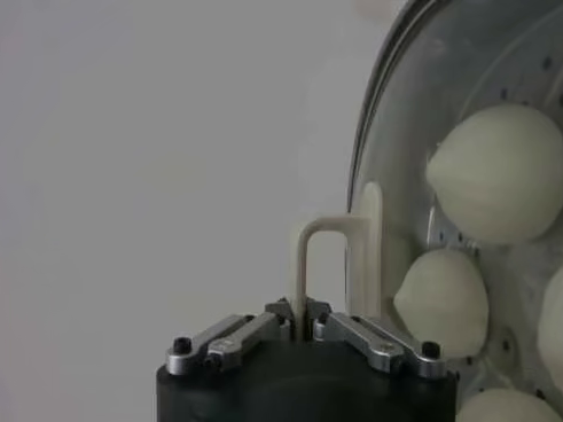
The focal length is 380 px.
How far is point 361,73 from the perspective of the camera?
513 mm

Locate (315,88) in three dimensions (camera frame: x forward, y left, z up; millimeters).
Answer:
(508, -46, 163)

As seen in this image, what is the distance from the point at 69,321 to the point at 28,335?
0.062 metres

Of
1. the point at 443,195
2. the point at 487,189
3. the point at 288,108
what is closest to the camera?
the point at 487,189

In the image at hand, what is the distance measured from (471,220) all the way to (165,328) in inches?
16.74

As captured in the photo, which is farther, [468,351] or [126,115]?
[126,115]

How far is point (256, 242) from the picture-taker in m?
0.514

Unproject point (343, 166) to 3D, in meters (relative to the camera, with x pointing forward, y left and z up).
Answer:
(0.510, -0.083, 0.059)

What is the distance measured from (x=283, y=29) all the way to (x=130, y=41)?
0.205 metres

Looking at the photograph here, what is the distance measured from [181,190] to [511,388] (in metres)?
0.418

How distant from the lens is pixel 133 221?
0.511 meters

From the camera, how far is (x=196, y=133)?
0.508m

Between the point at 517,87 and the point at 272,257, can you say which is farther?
the point at 272,257

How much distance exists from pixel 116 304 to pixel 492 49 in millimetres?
501

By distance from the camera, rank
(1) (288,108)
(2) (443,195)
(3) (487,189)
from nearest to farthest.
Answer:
(3) (487,189) < (2) (443,195) < (1) (288,108)

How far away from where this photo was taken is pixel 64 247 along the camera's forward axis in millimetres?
511

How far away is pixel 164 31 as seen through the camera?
1.637 ft

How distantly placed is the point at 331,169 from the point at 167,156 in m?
0.222

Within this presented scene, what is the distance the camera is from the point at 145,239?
511mm

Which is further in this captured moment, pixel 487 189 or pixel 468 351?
pixel 468 351

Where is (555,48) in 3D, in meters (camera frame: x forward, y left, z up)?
(0.209, -0.151, 0.090)

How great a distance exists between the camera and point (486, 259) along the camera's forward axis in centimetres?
26.4

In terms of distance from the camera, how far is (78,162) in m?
0.514
